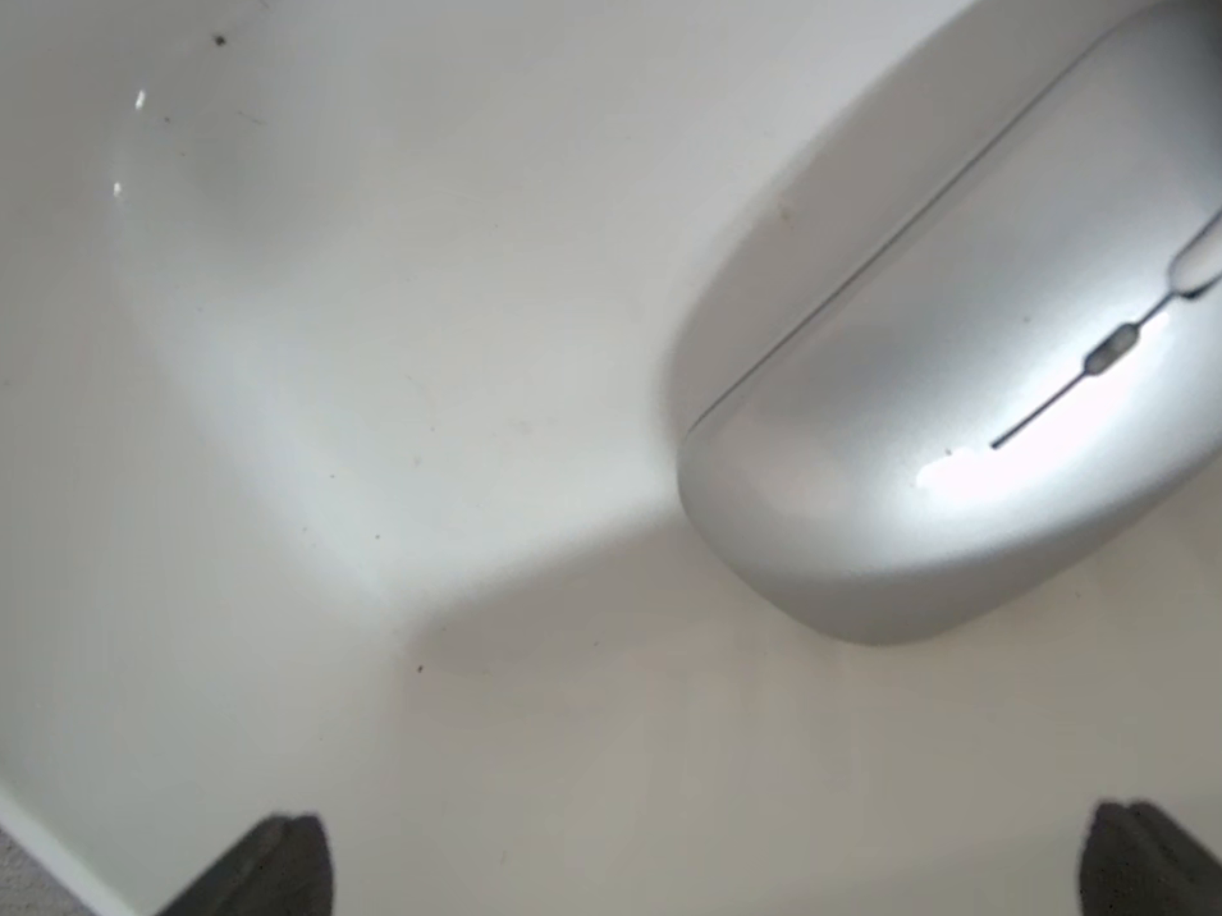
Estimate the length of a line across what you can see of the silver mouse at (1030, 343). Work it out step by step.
Real size ≈ 6.1 cm
Opposite edges: (911, 218), (1169, 489)
Size in pixels = √((1169 − 911)² + (489 − 218)²) = 374 px
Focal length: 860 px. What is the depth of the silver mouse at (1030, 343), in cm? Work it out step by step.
Depth = focal length × real size ÷ size in pixels = 860 × 6.1 ÷ 374 = 14.0 cm
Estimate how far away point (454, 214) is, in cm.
14.4
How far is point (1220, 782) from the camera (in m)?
0.12
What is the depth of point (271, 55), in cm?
13.6
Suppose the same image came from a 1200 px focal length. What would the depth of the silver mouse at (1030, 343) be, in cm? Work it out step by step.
Depth = focal length × real size ÷ size in pixels = 1200 × 6.1 ÷ 374 = 19.6 cm
